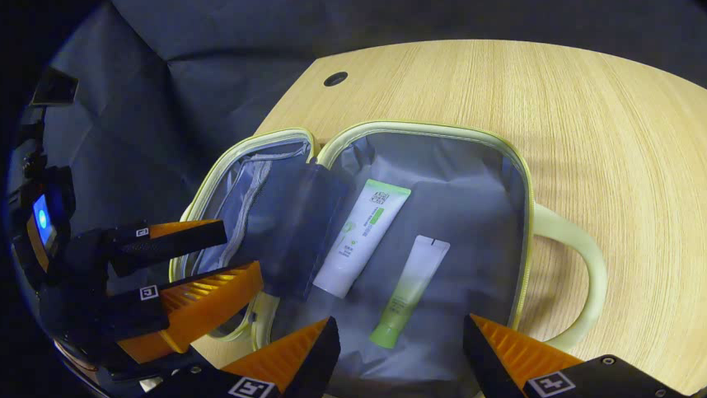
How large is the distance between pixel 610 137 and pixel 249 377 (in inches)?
16.07

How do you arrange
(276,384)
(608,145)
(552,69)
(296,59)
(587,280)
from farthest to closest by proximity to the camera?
(296,59) > (552,69) > (608,145) > (587,280) > (276,384)

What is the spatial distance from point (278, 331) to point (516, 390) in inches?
9.01

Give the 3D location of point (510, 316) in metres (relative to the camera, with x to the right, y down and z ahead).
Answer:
(0.102, 0.088, 0.138)

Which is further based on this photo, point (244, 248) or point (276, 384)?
point (244, 248)

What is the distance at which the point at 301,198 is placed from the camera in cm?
26.1

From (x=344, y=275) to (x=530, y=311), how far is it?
0.599 ft

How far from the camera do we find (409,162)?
286 millimetres

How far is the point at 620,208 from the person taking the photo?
0.551 ft

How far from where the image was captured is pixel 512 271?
7.42 inches

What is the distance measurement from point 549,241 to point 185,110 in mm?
910

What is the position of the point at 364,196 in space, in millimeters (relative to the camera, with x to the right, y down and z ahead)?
(12, -3, 299)

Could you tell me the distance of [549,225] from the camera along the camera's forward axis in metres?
0.167

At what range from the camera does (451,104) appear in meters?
0.336

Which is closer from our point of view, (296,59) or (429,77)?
(429,77)

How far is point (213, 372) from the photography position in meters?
0.069

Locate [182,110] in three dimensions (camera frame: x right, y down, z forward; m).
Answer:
(-0.531, -0.304, 0.644)

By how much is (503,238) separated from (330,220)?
0.580ft

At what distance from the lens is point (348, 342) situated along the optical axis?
0.756 ft

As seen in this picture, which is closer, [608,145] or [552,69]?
[608,145]

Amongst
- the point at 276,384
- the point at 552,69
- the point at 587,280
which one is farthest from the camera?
the point at 552,69

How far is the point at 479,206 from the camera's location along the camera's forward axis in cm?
23.9

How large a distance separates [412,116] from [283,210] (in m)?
0.229
